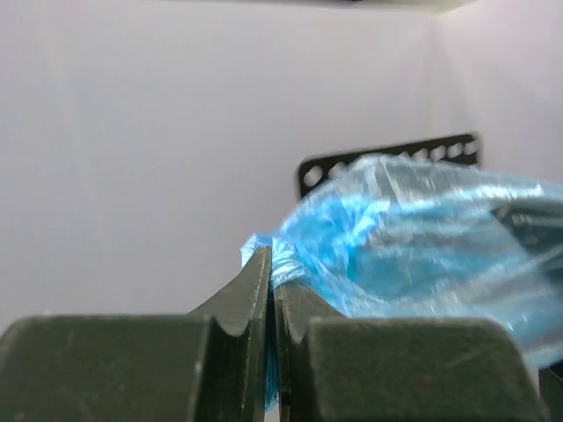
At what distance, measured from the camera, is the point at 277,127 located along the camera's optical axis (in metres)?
0.696

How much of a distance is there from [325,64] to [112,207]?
1.685ft

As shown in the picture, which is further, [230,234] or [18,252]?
[230,234]

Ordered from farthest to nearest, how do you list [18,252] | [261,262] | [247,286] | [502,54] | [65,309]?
[502,54], [65,309], [18,252], [261,262], [247,286]

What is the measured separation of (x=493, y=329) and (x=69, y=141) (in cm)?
62.0

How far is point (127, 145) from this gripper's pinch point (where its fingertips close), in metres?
0.506

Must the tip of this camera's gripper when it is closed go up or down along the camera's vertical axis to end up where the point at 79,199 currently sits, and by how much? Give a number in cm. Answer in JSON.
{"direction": "up", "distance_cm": 4.2}

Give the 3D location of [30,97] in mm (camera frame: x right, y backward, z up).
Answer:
(-364, -508, 174)

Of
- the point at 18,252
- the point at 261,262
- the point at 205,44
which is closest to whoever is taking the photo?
the point at 261,262

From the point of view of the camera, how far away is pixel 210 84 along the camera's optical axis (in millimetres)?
631

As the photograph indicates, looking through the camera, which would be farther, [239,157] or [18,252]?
[239,157]

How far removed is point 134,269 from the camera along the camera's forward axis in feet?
1.925

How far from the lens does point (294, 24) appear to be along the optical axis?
695 millimetres

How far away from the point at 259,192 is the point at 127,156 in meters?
0.251

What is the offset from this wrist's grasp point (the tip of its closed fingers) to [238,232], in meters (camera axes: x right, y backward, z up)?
(-0.068, -0.525, -0.018)

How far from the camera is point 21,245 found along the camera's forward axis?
50.5cm

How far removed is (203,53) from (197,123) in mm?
128

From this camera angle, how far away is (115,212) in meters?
0.566

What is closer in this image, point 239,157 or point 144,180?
point 144,180

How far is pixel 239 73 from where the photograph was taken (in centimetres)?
65.4

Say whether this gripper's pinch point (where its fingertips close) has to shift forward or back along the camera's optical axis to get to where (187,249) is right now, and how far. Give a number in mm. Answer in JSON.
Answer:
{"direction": "forward", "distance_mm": 480}

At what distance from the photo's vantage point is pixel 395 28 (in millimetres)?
812

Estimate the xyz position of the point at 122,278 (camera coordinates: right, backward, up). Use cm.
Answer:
(-25.6, -57.8, -10.8)

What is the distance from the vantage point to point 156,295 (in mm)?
607

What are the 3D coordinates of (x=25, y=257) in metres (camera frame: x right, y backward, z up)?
(-0.371, -0.507, -0.064)

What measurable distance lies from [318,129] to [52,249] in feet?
1.772

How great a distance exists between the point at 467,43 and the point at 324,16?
0.371 meters
